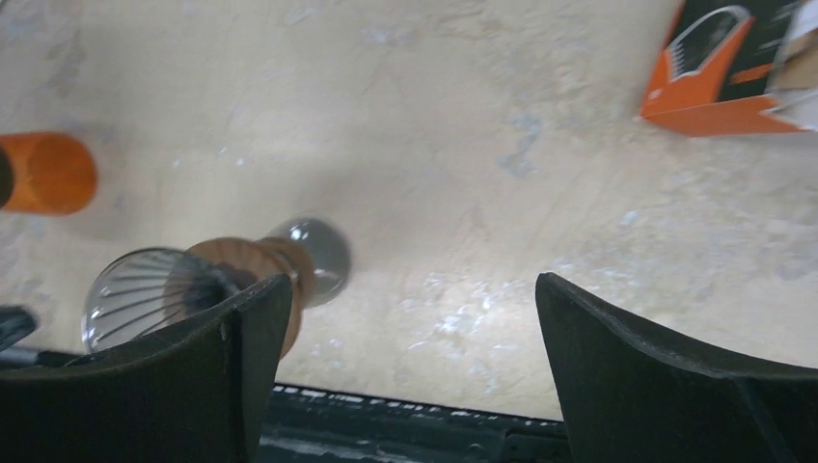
Prompt: The small orange cup seen at (x=46, y=163), left or right of the fingertips, and how much, in millimetres?
Response: 354 millimetres to the left

Prompt: Is the separation between the orange filter box seen at (x=734, y=81) and the tool tip below 400 millimetres?
Response: Yes

Prompt: How far must you still advance to be level with the small orange cup seen at (x=46, y=163), in millimetres?
Response: Approximately 223 millimetres

